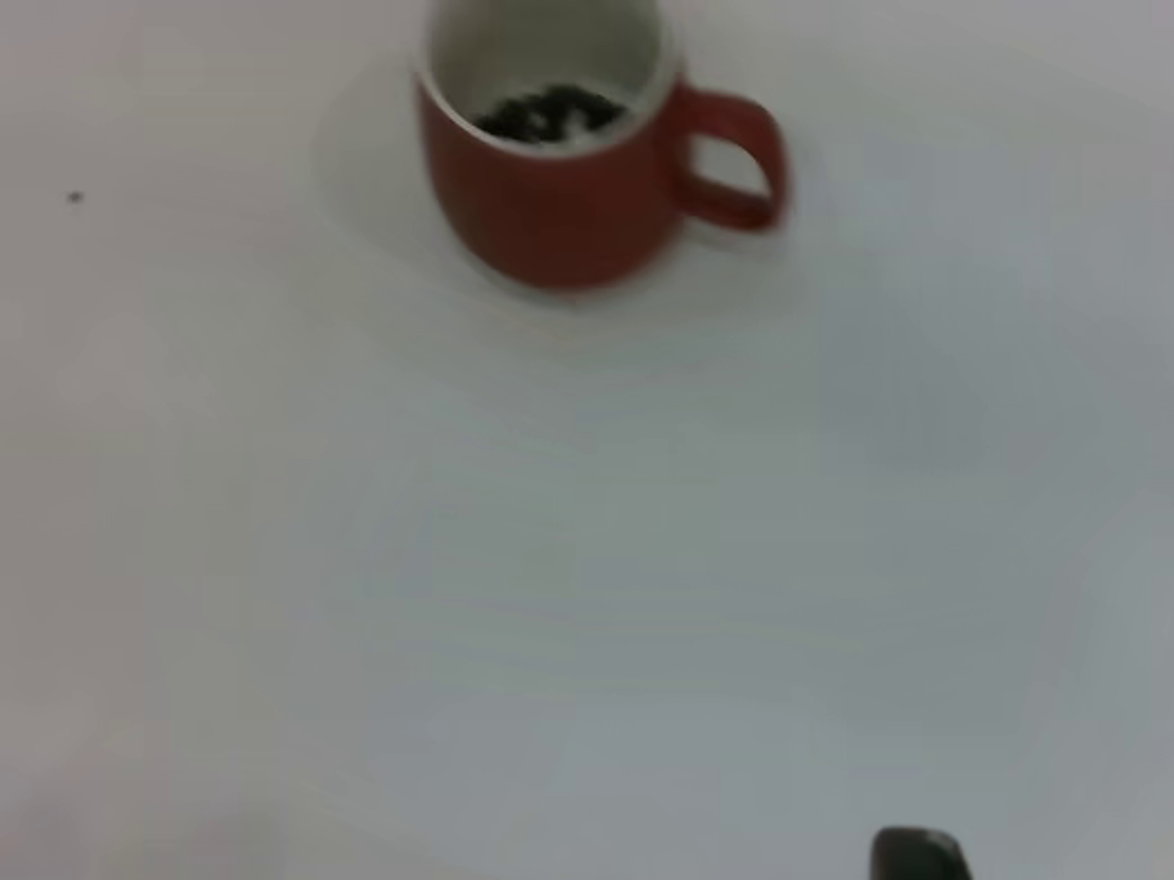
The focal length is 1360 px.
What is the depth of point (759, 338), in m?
0.496
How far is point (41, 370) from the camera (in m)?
0.481
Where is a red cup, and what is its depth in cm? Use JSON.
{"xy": [552, 169], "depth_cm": 42.0}
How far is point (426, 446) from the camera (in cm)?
48.0
